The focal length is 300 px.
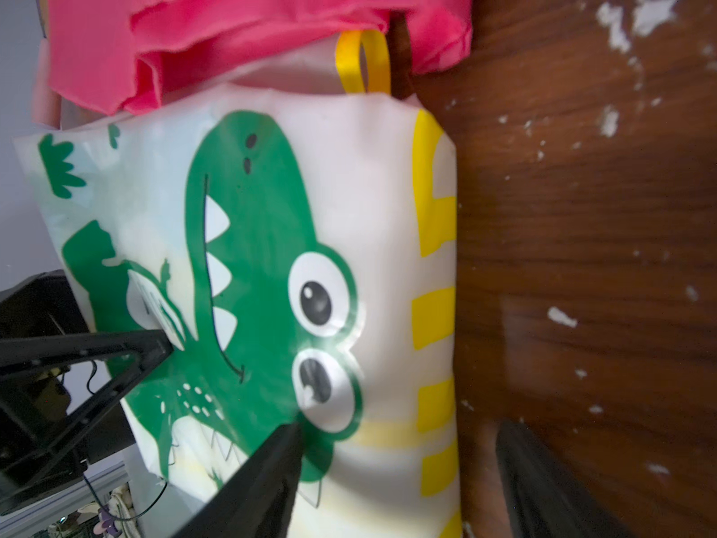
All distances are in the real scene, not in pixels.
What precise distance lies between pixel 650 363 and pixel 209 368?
155mm

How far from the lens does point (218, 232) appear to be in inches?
4.22

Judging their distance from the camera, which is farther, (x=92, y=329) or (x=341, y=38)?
(x=92, y=329)

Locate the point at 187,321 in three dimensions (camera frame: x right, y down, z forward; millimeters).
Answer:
(-76, 22, 141)

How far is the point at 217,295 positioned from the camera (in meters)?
0.12

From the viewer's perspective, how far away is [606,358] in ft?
0.24

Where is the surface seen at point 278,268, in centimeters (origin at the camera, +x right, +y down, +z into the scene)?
(-2.3, 0.0, 9.1)

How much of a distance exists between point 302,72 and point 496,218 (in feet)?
0.22

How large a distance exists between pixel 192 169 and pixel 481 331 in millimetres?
111

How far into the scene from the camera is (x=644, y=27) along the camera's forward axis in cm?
6.0

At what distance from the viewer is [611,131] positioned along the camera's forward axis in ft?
0.22

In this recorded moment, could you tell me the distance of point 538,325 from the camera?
0.275 ft

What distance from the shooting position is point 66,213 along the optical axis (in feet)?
0.59

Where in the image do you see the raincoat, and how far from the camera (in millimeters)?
(269,233), 90 millimeters

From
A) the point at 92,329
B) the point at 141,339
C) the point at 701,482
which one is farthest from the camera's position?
the point at 92,329

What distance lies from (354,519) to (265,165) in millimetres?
102

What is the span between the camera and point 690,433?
6.5 cm
